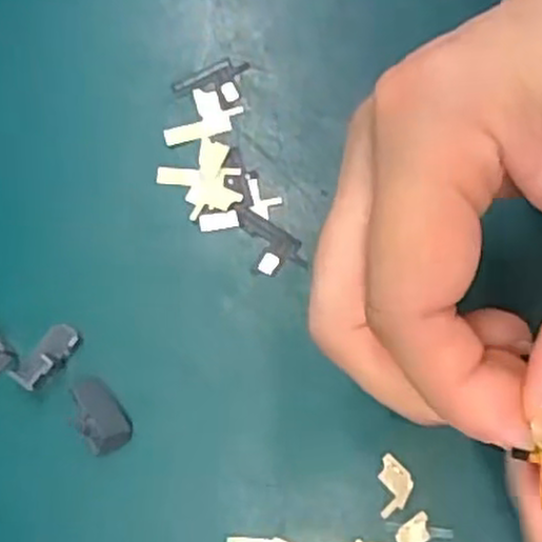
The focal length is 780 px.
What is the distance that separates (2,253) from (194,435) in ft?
0.278

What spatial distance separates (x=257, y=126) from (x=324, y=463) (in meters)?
0.111

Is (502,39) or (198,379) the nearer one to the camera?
(502,39)

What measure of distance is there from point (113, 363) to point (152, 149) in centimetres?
7.1

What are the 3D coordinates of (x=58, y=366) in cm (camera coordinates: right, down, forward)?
(-6.5, 2.9, 24.4)

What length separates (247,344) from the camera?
0.241 meters

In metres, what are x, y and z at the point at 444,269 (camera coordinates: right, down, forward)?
(0.031, 0.000, 0.137)

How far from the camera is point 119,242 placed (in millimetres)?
253

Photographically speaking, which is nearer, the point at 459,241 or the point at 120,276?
the point at 459,241

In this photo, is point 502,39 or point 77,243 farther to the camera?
point 77,243

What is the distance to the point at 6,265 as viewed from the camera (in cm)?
25.3

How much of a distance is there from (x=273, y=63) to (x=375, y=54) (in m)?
0.035

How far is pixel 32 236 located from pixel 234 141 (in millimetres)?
71

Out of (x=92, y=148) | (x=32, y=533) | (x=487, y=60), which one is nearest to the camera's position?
(x=487, y=60)

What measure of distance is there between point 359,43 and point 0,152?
125 millimetres

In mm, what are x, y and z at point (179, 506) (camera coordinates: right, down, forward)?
(-27, 69, 233)

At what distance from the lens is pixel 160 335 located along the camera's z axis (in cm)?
24.3

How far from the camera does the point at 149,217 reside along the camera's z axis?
0.254 meters

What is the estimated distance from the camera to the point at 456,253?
137 millimetres

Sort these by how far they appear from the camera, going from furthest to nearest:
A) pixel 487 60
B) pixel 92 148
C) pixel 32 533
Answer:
pixel 92 148, pixel 32 533, pixel 487 60

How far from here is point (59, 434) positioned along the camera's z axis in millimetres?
239

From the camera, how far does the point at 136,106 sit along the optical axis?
26.4 cm

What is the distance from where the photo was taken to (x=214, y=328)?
243mm
